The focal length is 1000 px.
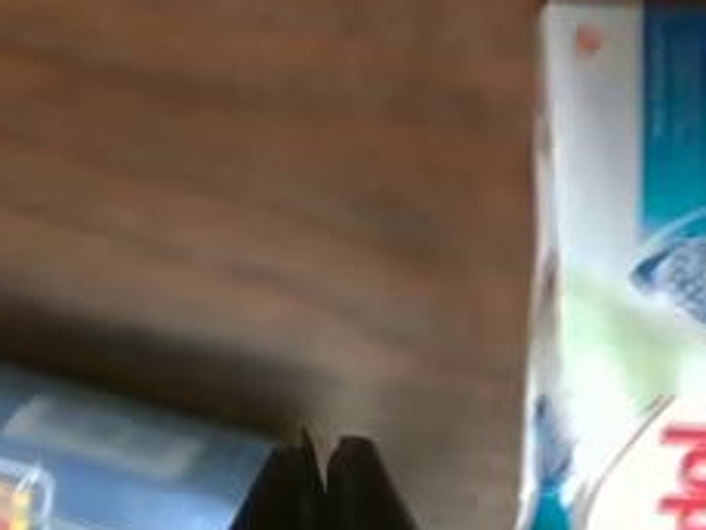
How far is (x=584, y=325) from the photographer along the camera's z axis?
0.531ft

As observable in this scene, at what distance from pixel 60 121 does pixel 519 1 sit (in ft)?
0.319

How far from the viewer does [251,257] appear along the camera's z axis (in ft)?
0.667

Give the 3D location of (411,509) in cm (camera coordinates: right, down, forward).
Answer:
(1.1, 4.8, 20.4)

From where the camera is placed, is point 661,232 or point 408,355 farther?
point 408,355

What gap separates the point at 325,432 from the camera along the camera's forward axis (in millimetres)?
205

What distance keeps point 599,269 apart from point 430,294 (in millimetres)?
45

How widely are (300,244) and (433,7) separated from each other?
0.176 feet

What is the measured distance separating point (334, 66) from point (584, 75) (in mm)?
55

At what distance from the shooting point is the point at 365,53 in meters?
0.194

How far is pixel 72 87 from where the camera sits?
205 mm

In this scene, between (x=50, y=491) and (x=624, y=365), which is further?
(x=50, y=491)

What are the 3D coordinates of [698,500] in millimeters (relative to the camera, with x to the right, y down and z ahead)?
(53, 36, 160)

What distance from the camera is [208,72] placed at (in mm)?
200

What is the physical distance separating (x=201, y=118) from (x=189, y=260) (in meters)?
0.029

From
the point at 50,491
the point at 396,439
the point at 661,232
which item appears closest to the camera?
the point at 661,232

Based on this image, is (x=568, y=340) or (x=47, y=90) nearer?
(x=568, y=340)

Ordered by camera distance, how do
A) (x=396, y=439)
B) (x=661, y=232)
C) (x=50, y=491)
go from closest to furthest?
(x=661, y=232), (x=50, y=491), (x=396, y=439)

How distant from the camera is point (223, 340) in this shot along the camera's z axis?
0.206 meters

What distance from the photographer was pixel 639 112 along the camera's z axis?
0.517 feet

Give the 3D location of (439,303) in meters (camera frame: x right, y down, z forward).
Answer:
(0.017, 0.007, 0.198)

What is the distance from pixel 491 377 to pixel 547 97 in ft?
0.200

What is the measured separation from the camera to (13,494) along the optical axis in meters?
0.184
